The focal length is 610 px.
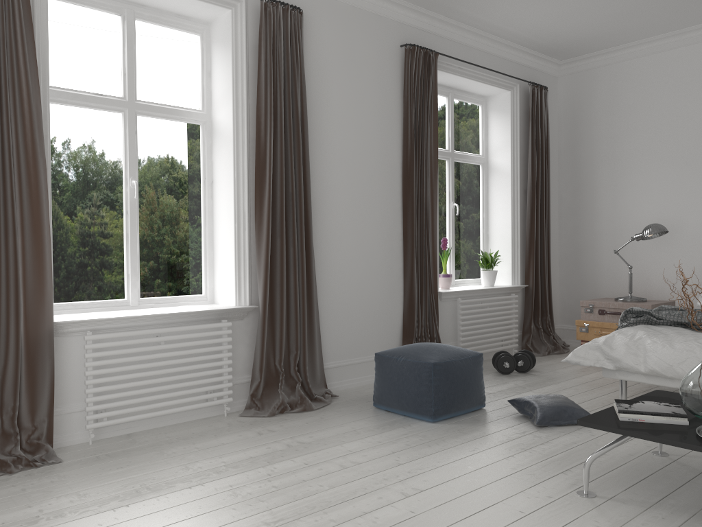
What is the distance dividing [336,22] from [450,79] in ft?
4.92

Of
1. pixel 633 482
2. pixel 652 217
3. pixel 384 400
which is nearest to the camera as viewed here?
pixel 633 482

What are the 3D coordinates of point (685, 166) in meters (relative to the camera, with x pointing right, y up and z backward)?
(3.09, 0.90, -5.62)

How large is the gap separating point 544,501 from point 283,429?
158 centimetres

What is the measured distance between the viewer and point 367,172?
4727mm

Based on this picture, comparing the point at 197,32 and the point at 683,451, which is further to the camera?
the point at 197,32

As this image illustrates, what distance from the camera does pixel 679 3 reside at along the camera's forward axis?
16.3 ft

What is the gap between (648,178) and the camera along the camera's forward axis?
5.88 meters

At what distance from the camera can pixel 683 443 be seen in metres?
2.22

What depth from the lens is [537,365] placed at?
5.42 metres

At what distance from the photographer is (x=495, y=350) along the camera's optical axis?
5682 mm

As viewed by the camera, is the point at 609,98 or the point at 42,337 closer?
the point at 42,337

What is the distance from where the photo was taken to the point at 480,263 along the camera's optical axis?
19.6ft

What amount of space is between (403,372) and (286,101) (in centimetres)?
195

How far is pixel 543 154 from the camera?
616 centimetres

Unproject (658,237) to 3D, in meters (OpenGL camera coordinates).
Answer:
(2.94, 0.25, -5.82)

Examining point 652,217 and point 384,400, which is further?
point 652,217

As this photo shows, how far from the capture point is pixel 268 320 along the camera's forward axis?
402 centimetres

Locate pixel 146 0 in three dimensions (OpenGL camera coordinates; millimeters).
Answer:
(-1279, 1643, -3799)

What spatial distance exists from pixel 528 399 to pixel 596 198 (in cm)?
332

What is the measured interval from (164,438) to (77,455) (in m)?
0.46

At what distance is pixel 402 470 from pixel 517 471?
530 millimetres

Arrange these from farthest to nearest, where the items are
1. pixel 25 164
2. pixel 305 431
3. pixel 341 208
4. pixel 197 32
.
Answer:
pixel 341 208
pixel 197 32
pixel 305 431
pixel 25 164
